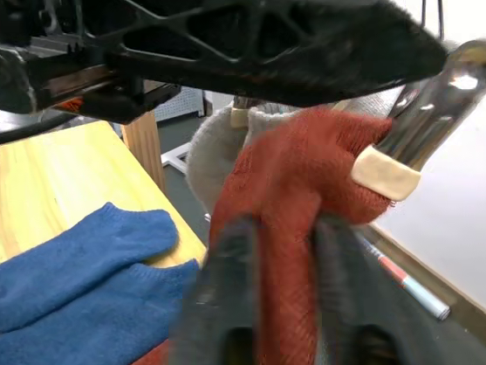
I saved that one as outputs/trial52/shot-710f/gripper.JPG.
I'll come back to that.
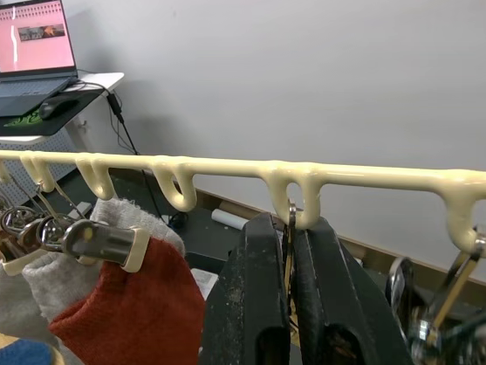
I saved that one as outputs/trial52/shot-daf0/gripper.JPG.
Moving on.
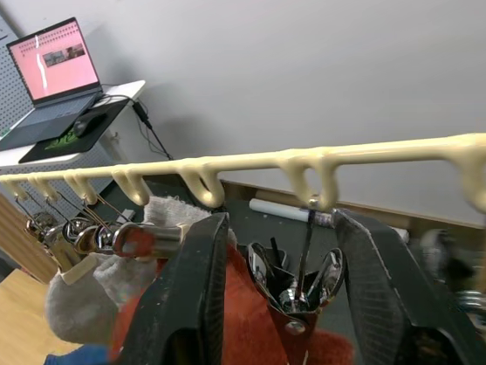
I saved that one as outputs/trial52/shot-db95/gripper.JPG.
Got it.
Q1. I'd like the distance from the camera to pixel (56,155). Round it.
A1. 93 cm

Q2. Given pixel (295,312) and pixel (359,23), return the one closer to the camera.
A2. Pixel (295,312)

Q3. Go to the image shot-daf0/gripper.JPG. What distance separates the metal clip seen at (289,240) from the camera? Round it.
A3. 8 cm

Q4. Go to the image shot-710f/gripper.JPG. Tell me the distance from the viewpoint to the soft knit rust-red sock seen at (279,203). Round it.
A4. 9 cm

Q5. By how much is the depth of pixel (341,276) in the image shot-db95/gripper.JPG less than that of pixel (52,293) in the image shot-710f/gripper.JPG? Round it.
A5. 19 cm

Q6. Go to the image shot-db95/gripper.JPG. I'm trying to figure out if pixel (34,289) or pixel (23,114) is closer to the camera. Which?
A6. Pixel (34,289)

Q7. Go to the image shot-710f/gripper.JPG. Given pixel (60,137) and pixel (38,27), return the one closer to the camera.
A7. Pixel (38,27)

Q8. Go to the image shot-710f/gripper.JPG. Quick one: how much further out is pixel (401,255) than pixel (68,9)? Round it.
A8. 94 cm

